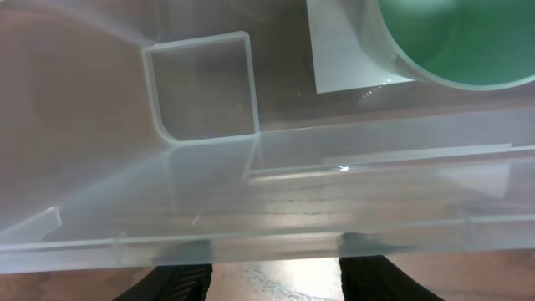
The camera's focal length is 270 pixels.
**Question:** Which way should the camera pan to bring the green bowl seen at (452, 42) to the centre of the view, right or left?
A. left
B. right
**Answer:** B

**Question:** Cropping away the half of the image without the part of the green bowl seen at (452, 42), which half would be kept, right or left?
A. right
B. left
**Answer:** A

**Question:** From the camera's view, if the gripper moved a little leftward, would the space between it and the white label seen at (347, 50) get smaller or larger?
A. smaller
B. larger
**Answer:** B

